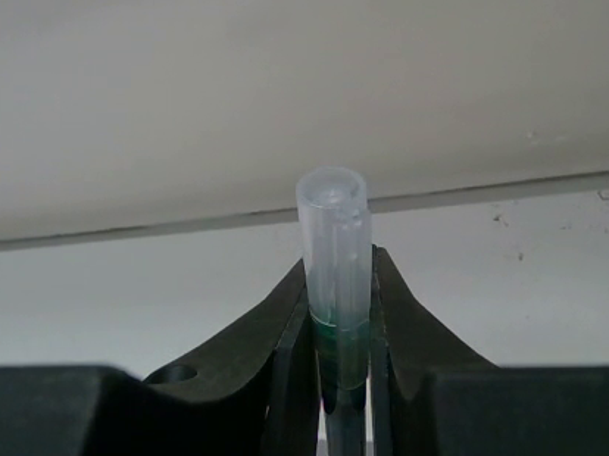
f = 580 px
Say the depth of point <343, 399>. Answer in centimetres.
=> 12.2
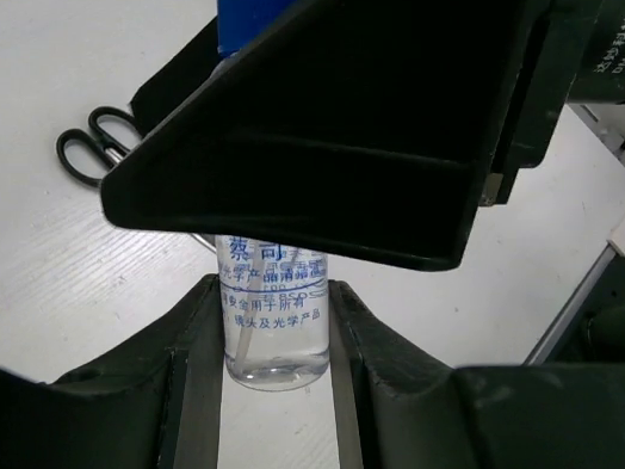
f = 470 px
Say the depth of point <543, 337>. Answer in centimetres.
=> 42.0
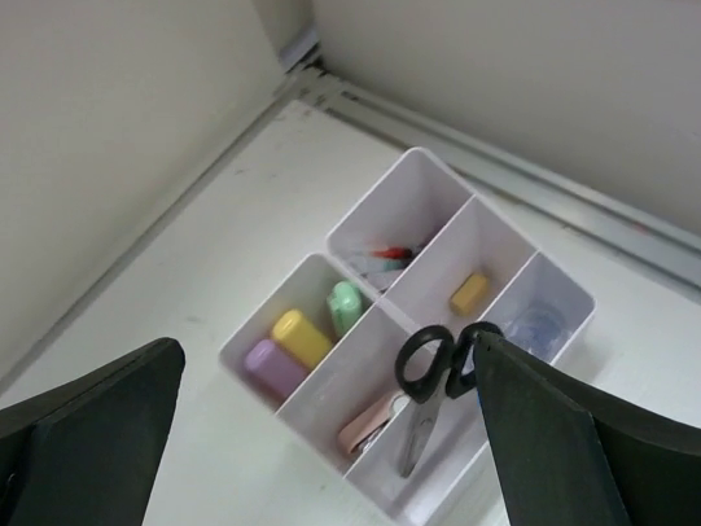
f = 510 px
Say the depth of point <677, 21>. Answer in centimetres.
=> 34.1
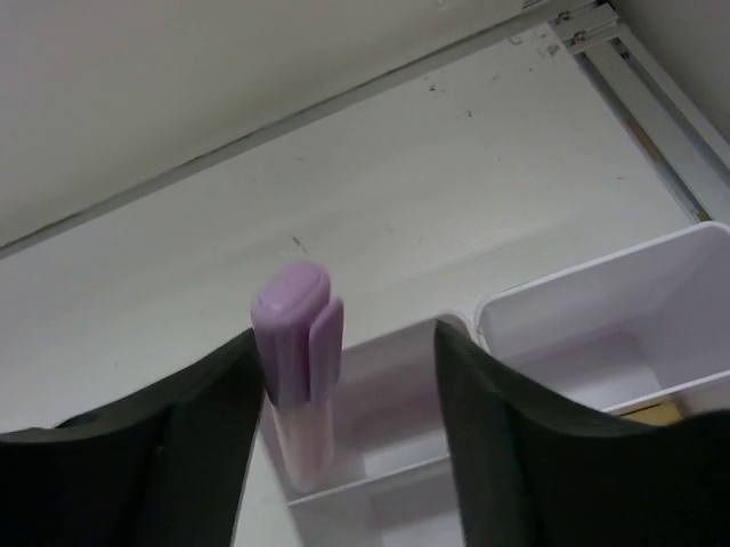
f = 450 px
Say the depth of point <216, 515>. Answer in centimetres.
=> 9.4
